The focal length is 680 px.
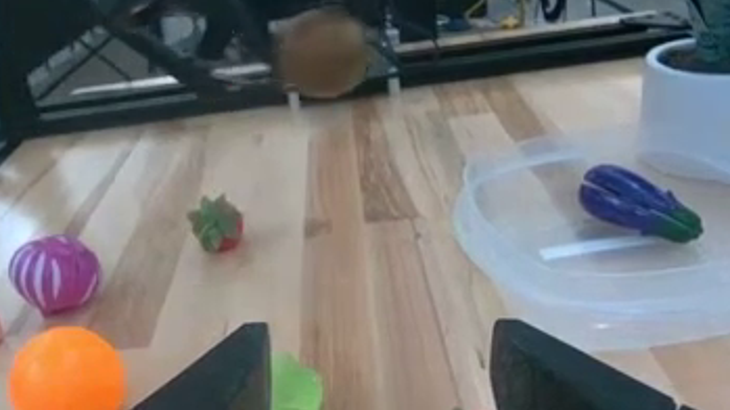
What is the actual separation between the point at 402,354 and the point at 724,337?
0.157 m

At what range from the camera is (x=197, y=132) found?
687mm

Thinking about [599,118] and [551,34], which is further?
[551,34]

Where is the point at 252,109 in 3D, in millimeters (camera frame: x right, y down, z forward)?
(-123, -102, 734)

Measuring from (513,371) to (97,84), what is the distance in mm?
832

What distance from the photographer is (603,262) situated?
402 mm

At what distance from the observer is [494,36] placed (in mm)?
805

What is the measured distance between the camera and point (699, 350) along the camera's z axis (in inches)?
13.17

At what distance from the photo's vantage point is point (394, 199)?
1.682 feet

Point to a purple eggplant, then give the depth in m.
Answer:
(641,203), 0.408 m

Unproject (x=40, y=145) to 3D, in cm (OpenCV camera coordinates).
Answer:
(-34.9, -6.4, 71.0)

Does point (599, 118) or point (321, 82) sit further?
point (599, 118)

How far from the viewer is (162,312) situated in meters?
0.408

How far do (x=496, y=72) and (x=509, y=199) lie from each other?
333 millimetres

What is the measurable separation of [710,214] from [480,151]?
0.185 meters

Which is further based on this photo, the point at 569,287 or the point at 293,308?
the point at 293,308

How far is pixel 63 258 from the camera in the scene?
399 millimetres

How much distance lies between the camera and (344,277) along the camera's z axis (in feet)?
1.394
